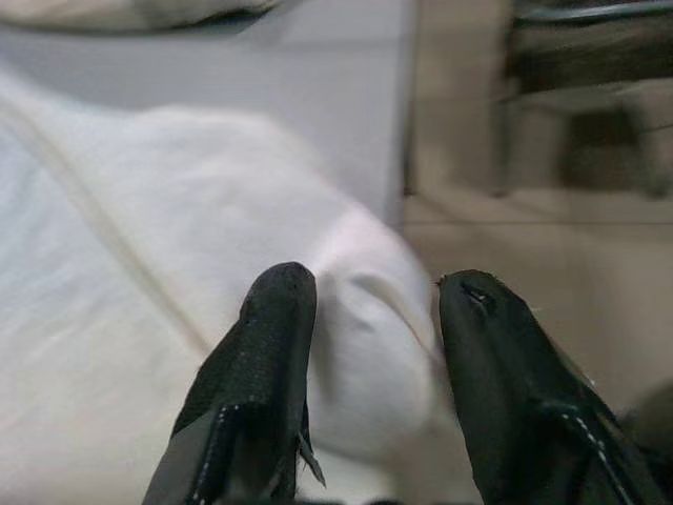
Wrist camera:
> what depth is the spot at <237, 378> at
63 mm
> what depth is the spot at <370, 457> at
92 mm
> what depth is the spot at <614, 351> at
806 mm
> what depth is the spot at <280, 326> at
73 mm
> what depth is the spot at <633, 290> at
859 mm
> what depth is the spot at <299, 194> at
129 mm
